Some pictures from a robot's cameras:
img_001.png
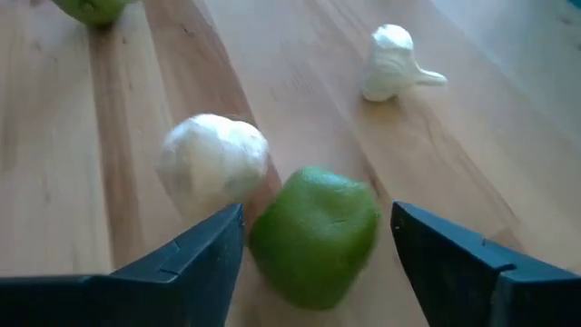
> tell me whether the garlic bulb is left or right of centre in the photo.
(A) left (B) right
B
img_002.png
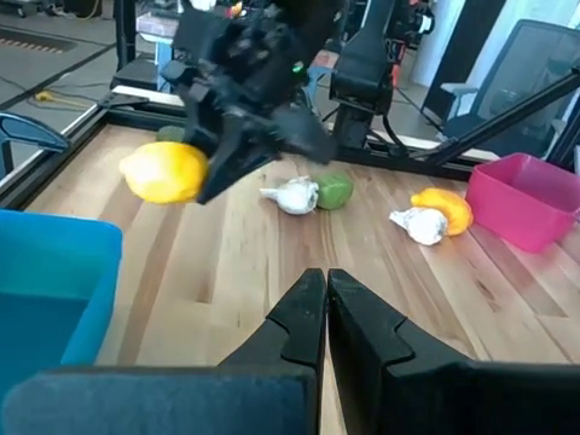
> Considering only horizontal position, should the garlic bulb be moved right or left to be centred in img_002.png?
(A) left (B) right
A
